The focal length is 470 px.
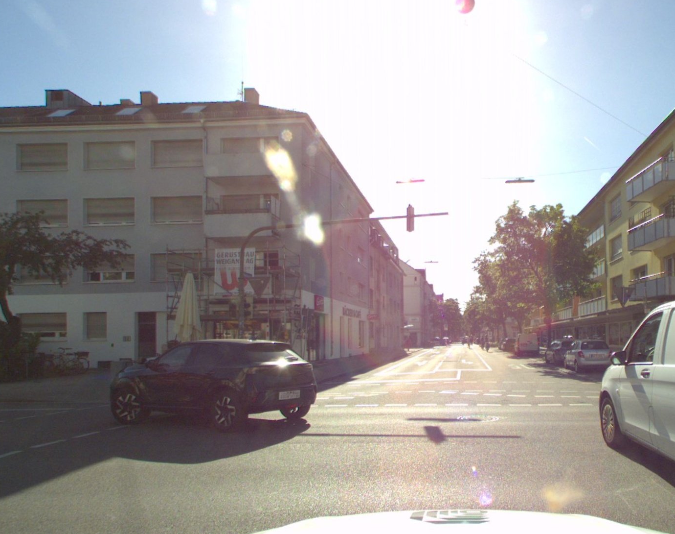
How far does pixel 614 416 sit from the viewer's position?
5.33 m

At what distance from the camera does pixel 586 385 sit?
13.8 metres

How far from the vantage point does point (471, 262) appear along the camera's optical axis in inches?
2446

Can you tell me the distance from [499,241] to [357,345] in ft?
41.6

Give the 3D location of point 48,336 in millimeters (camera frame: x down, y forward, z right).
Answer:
(3661, 27473, -14025)

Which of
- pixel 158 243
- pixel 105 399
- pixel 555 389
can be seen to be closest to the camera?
pixel 555 389

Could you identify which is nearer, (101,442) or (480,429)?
(480,429)

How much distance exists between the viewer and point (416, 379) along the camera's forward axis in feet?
58.8

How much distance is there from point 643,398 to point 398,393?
9.28 m

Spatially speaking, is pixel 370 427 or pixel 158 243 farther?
pixel 158 243

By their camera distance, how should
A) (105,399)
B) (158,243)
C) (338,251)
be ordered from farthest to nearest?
(338,251)
(158,243)
(105,399)

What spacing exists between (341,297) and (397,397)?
61.8 ft

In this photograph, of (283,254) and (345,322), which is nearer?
(283,254)

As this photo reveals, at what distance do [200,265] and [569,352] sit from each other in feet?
60.7

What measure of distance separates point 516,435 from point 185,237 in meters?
22.1

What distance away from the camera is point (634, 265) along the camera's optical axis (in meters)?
26.4

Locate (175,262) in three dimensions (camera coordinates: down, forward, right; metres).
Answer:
(-0.08, 23.06, -6.73)

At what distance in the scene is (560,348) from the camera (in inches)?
935

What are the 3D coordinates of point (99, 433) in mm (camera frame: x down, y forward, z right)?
(2735, 8567, -3781)

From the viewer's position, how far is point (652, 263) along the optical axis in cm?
2358

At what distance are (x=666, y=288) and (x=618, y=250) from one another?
11039 millimetres

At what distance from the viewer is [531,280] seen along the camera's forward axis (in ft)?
111

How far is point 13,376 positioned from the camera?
20.1 metres
